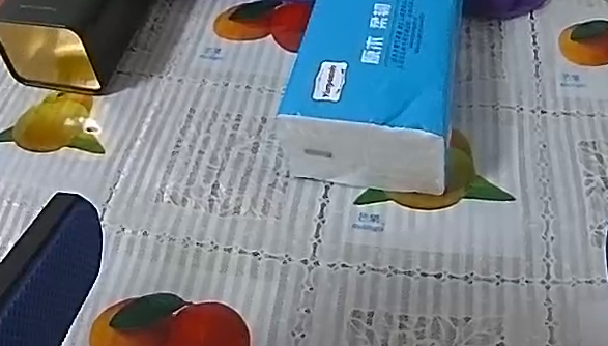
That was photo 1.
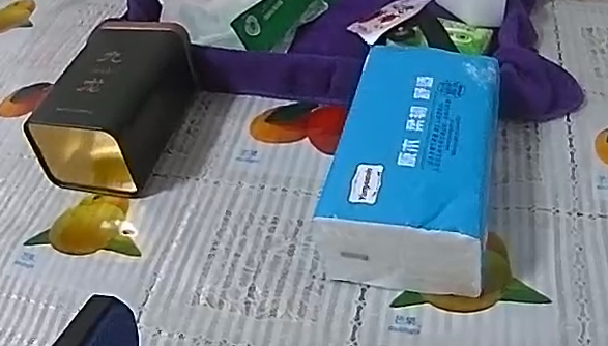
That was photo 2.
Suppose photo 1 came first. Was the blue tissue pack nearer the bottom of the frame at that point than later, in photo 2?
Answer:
No
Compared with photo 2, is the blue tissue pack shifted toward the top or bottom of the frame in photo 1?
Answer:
Top
